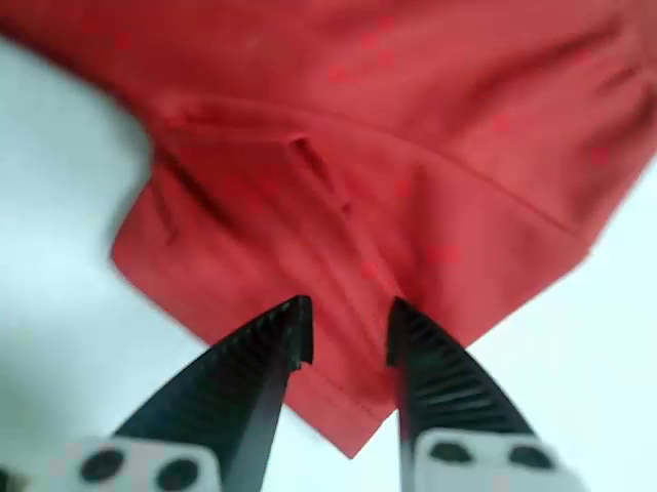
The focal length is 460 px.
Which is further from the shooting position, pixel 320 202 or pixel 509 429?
pixel 320 202

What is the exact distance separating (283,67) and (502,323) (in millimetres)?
122

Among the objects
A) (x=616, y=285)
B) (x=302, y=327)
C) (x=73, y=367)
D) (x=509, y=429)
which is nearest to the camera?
(x=509, y=429)

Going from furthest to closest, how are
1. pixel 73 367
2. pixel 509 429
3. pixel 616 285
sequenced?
1. pixel 616 285
2. pixel 73 367
3. pixel 509 429

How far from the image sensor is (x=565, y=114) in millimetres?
170

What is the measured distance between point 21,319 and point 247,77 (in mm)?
104

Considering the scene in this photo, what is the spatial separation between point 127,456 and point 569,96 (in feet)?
0.57

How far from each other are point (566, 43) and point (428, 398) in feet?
0.46

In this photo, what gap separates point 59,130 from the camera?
136 mm

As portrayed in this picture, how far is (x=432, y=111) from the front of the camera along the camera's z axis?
0.16 meters

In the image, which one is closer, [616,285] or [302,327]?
[302,327]

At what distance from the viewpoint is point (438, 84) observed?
0.16 m

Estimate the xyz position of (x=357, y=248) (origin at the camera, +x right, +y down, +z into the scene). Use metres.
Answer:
(0.007, 0.001, 0.162)

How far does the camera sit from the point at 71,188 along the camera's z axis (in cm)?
14.0

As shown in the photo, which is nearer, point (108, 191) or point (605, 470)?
point (108, 191)

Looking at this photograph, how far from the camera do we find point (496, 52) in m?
0.16

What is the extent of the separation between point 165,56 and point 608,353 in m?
0.20

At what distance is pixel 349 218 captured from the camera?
6.29 inches

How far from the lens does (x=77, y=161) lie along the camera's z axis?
139 mm

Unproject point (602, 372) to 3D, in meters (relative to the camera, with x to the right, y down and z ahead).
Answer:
(0.108, 0.052, 0.192)

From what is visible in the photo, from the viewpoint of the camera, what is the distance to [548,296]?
0.18 metres

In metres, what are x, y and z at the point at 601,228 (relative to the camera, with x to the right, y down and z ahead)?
(0.100, -0.007, 0.177)

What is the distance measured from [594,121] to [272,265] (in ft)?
0.42
